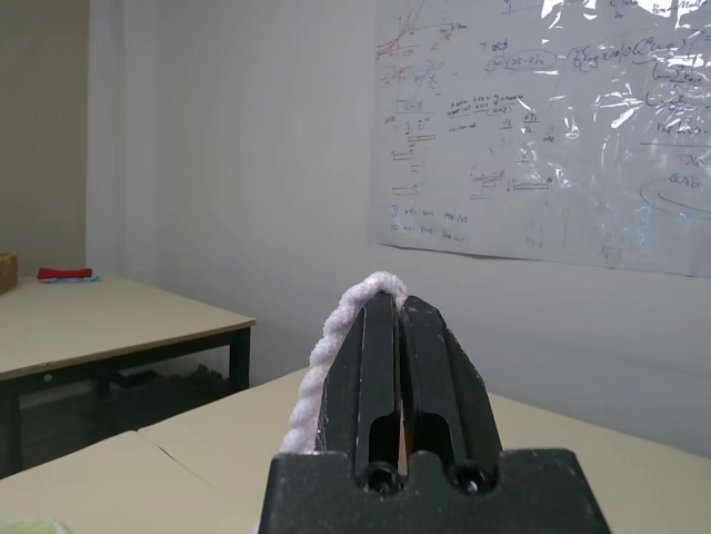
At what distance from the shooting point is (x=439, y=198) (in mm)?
1350

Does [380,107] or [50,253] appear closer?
[380,107]

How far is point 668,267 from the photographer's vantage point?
102.2cm

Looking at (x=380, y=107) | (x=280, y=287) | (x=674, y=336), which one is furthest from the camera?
(x=280, y=287)

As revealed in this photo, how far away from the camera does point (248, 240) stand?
1.899 m

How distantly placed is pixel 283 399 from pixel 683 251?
3.155 feet

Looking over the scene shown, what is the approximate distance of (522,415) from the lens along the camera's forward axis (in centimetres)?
87.9

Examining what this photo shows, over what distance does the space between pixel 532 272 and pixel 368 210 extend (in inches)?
22.62

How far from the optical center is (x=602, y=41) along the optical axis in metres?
1.050

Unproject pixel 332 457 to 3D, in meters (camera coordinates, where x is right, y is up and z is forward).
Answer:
(-0.002, -0.029, 0.067)

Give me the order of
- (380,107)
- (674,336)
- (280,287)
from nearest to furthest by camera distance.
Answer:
(674,336) < (380,107) < (280,287)

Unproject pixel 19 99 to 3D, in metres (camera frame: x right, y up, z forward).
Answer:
(-1.447, 0.752, 1.914)

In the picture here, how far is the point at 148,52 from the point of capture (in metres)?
2.149

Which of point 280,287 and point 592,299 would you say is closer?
point 592,299

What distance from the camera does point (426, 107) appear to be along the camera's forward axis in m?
1.339

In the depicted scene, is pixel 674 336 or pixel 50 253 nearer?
pixel 674 336

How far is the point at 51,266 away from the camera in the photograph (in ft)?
6.831

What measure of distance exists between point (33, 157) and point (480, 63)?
195.8 centimetres

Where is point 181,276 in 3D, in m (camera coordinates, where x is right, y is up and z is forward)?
(-0.839, -0.034, 2.212)

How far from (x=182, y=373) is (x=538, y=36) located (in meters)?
2.124

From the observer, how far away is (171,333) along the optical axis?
1.218 m

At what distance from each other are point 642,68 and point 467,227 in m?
0.565

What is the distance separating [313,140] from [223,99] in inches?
21.94
